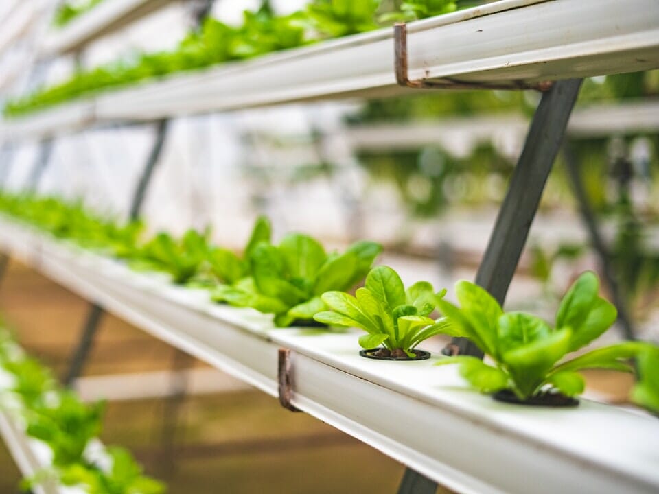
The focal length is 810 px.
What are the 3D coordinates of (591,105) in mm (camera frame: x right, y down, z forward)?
(974, -527, 3006)

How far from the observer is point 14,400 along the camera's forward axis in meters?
1.93

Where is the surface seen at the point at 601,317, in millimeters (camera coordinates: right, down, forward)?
(192, 50, 569)

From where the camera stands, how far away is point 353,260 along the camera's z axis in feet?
2.85

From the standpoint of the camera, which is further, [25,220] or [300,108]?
[300,108]

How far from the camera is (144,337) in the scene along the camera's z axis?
5.08 metres

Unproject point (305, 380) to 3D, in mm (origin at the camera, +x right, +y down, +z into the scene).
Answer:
(-22, 123, 744)

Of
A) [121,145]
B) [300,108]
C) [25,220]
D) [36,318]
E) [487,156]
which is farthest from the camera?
[121,145]

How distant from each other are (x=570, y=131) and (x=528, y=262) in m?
2.84

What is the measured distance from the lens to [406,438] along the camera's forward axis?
0.58m

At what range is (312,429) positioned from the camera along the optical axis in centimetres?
326

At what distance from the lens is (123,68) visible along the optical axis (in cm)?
218

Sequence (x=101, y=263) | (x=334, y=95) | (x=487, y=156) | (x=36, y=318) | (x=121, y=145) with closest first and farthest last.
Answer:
(x=334, y=95)
(x=101, y=263)
(x=487, y=156)
(x=36, y=318)
(x=121, y=145)

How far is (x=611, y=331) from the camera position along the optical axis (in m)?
2.80

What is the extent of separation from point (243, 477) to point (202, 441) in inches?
17.9

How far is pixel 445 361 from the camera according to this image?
0.59m

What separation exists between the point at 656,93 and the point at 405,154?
5.29ft

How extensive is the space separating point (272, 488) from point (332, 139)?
282cm

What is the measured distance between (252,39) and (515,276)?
3926 mm

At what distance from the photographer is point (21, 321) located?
5367mm

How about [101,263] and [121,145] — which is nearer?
[101,263]

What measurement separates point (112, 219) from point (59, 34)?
4.28 feet

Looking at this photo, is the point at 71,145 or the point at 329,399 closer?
the point at 329,399
